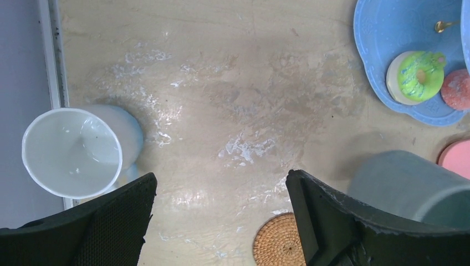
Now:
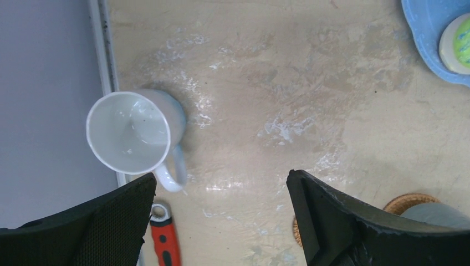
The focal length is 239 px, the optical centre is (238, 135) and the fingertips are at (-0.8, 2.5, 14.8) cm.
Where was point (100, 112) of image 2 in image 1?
[41, 129]
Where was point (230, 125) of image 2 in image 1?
[191, 144]
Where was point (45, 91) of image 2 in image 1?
out of view
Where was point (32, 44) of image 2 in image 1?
out of view
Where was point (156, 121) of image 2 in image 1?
[110, 137]
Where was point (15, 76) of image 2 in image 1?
out of view
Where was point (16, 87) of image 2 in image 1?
out of view
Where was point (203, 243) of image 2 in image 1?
out of view
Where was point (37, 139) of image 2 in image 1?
out of view
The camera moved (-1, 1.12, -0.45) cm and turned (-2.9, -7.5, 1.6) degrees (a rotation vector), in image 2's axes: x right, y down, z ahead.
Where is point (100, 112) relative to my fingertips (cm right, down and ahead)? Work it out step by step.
Match in image 1: (41, 129)
Lens distortion: small
Without the rotation = (41, 129) rotated by (2.9, 7.5, -1.6) degrees = (88, 123)
Disparity in x = 88 - 100 = -12 px
Pixels from centre = 88 - 238 = -150 px
Depth = (focal length · move right - pixels from centre · move ahead) / disparity = (239 · (-1) - (-150) · (-0.45)) / (-12) = (-239 - 67.5) / (-12) = -306.5 / (-12) = 25.5 cm
Right of the camera ≈ -14.9 cm
Down from the camera ≈ -2.4 cm
From the fingertips = (right, down, depth) - fingertips = (-14.9, -2.4, 25.5) - (-0.8, 2.5, 14.8) = (-14.1, -4.9, 10.7) cm
Would the fingertips close on that exact spot? no
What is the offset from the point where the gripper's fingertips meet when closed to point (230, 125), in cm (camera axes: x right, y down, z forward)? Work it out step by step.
Match in image 1: (191, 144)
Lens distortion: small
Without the rotation = (191, 144) rotated by (2.9, 7.5, -1.6) degrees = (223, 133)
Disparity in y = 133 - 125 = 8 px, too small to triangulate
Depth ≈ 32.7 cm
Right of the camera = (x - centre x) · depth / focal length = (230 - 238) · 32.7 / 239 = -1.1 cm
Down from the camera = (y - centre y) · depth / focal length = (125 - 135) · 32.7 / 239 = -1.4 cm
From the fingertips = (right, down, depth) - fingertips = (-1.1, -1.4, 32.7) - (-0.8, 2.5, 14.8) = (-0.3, -3.9, 17.9) cm
Would the fingertips close on that exact spot? no
